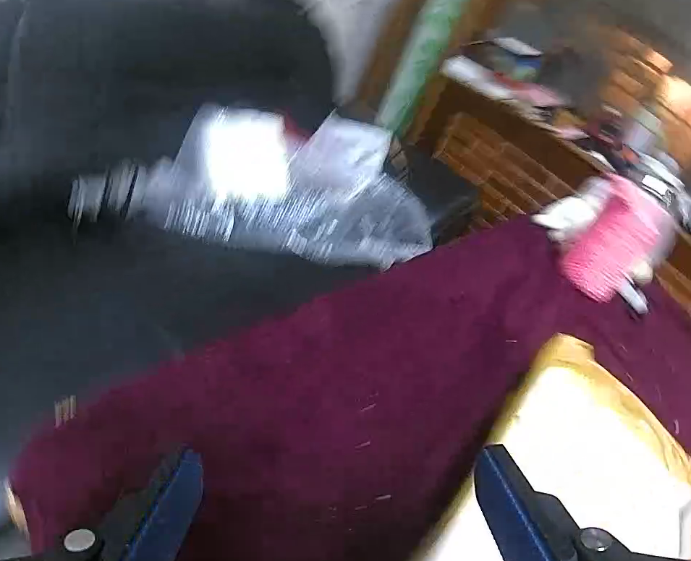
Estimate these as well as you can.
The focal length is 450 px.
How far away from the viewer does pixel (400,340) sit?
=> About 0.271 m.
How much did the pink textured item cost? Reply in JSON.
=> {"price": null, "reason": "can't tell from the photo"}
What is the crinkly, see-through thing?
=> It looks like a clear plastic bag or wrapping.
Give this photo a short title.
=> Gripper over a cluttered room
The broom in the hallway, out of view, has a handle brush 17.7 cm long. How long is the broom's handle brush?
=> 17.7 cm
